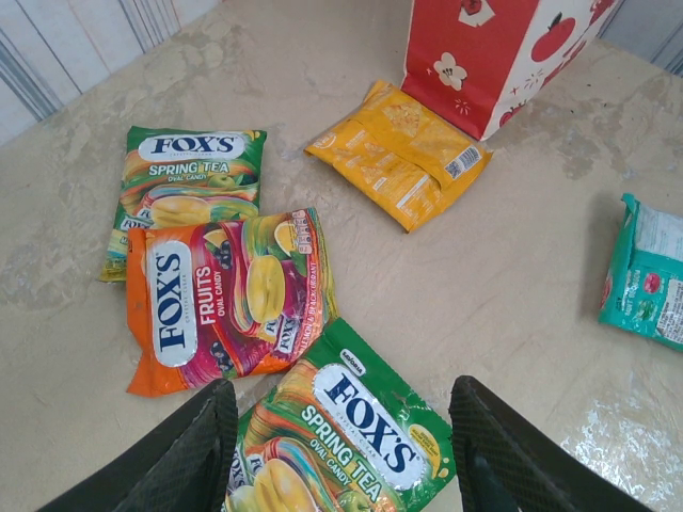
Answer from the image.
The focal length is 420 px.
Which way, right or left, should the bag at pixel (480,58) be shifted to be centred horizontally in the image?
left
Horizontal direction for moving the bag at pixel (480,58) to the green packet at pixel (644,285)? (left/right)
right
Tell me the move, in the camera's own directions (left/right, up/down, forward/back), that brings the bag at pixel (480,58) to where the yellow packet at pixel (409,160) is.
58 millimeters left / 83 millimeters down / 35 millimeters forward
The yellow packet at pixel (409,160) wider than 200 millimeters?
no
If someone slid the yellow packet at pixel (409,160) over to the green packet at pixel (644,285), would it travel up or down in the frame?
down
